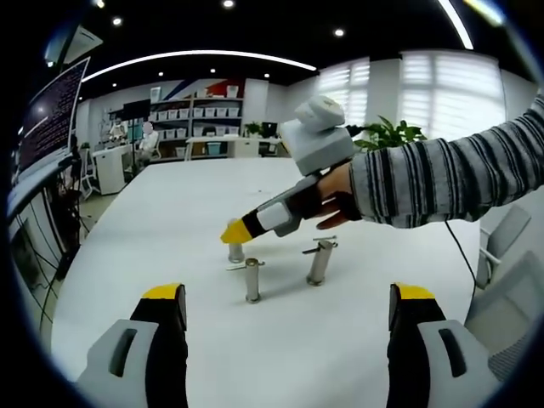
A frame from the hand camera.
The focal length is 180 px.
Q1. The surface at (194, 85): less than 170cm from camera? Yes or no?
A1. No.

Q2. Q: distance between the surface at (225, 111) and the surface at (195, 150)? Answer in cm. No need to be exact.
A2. About 135cm, straight-line.

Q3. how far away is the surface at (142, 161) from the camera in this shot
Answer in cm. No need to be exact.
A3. The surface at (142, 161) sits about 274cm away.

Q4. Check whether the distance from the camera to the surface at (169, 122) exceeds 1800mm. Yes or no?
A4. Yes.

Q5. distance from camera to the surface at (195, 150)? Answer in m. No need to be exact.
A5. It's roughly 4.14m from the lens.

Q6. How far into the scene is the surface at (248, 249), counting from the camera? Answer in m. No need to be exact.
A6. 0.29m, roughly.

